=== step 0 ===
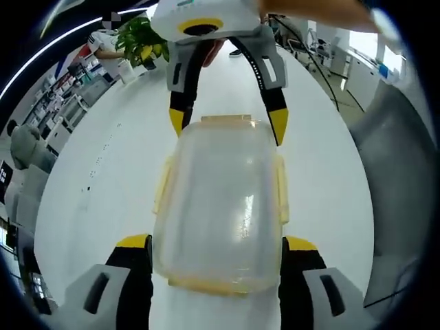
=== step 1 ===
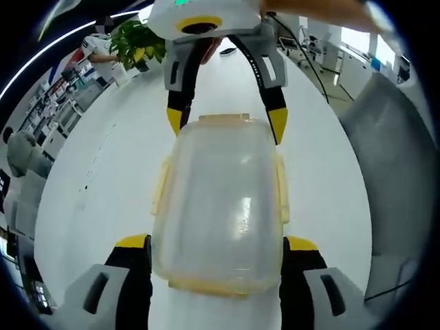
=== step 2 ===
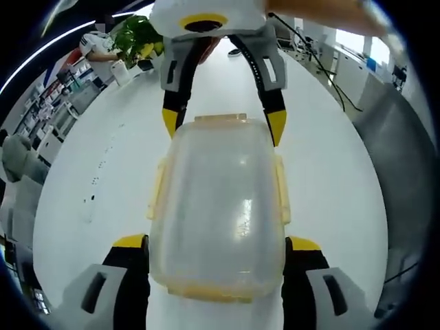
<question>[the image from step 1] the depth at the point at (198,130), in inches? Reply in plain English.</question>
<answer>Looks like 7 in.</answer>
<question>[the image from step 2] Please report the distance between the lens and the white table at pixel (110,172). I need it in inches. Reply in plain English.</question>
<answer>9 in.</answer>
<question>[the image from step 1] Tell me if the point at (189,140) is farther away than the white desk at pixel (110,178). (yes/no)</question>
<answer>no</answer>
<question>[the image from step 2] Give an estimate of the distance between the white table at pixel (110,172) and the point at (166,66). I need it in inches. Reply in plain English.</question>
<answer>Approximately 9 in.</answer>
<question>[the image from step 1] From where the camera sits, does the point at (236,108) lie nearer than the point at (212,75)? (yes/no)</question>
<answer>yes</answer>
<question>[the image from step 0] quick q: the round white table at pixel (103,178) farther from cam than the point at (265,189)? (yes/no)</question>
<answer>yes</answer>
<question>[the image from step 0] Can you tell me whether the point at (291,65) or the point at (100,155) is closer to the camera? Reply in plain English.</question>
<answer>the point at (100,155)</answer>
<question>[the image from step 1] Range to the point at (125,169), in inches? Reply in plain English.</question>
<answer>The depth is 10 in.</answer>
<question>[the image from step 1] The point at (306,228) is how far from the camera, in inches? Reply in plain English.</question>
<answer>6 in from the camera.</answer>
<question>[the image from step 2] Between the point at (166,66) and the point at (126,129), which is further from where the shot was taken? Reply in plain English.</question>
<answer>The point at (126,129) is the farther one.</answer>
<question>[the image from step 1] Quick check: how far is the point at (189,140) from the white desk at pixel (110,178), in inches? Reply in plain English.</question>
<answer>It comes to 8 in.</answer>
